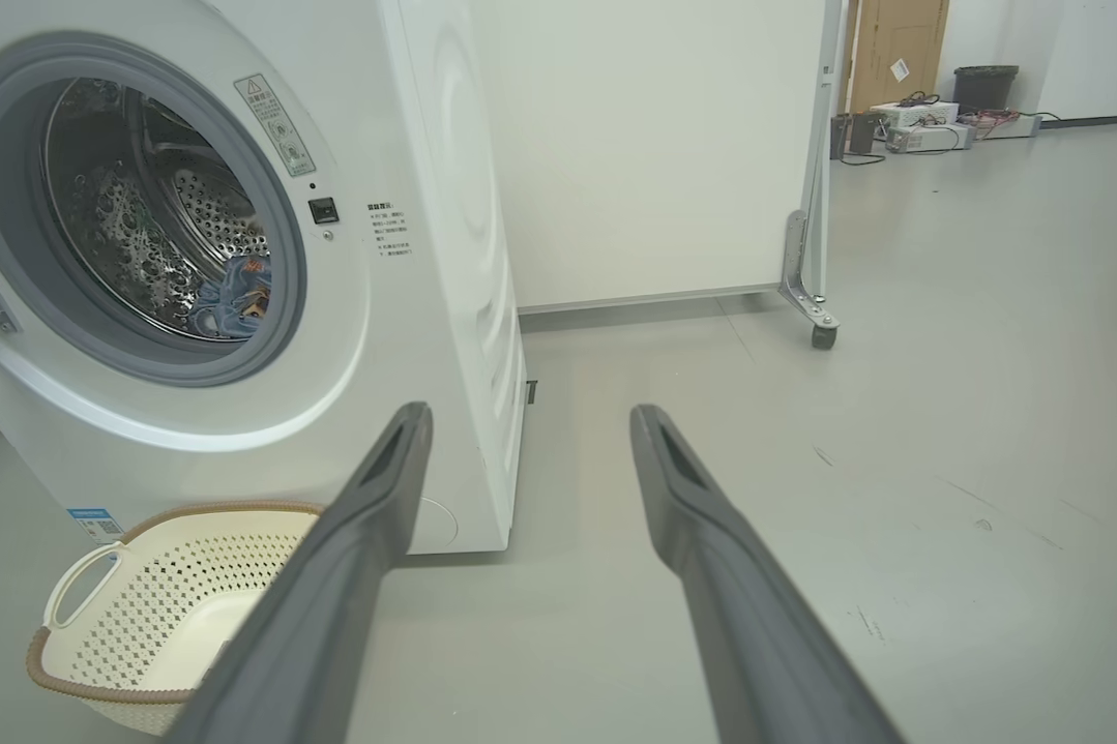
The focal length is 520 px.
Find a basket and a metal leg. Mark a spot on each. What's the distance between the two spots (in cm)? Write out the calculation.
Basket: at (126, 655), depth ≈ 54.0 cm
Metal leg: at (794, 291), depth ≈ 103.9 cm
Difference across the image ≈ 110.0 cm
Depth difference = 103.9 - 54.0 = 49.9 cm
Distance = √(difference across the image² + depth difference²) = √(110.0² + 49.9²) = 120.8 cm
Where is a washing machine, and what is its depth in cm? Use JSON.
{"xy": [177, 218], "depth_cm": 70.2}
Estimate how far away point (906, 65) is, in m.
2.32
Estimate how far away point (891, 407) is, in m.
0.78
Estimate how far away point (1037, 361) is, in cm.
81.2
